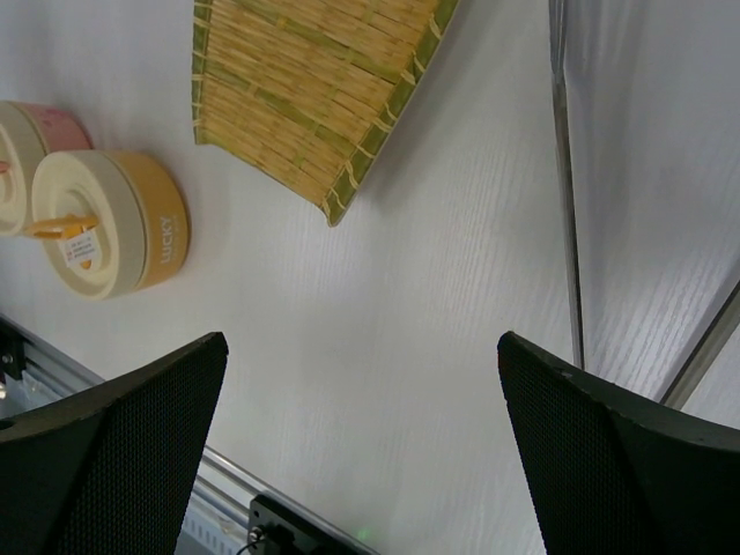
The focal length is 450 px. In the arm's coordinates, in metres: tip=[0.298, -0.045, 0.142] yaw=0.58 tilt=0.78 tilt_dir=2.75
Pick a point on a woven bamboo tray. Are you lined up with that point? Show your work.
Woven bamboo tray: pixel (304, 83)
Where the gripper would land, going straight down: (472, 267)
Error right in the image ~ -0.103 m
Error up in the image ~ 0.103 m
Image right, in the arm's axes = (cos(yaw), sin(yaw)) = (cos(0.58), sin(0.58)) = (0.836, 0.548)
Image up, in the arm's axes = (-sin(yaw), cos(yaw)) = (-0.548, 0.836)
Move = error right * image right + error up * image up = -0.103 * (0.836, 0.548) + 0.103 * (-0.548, 0.836) = (-0.143, 0.030) m
Goal = tip + move = (0.298, -0.045) + (-0.143, 0.030) = (0.155, -0.015) m
Length of the move = sqrt((-0.143)**2 + 0.030**2) = 0.146 m
Lined up (within 0.02 m)? 0.146 >= 0.02, so no
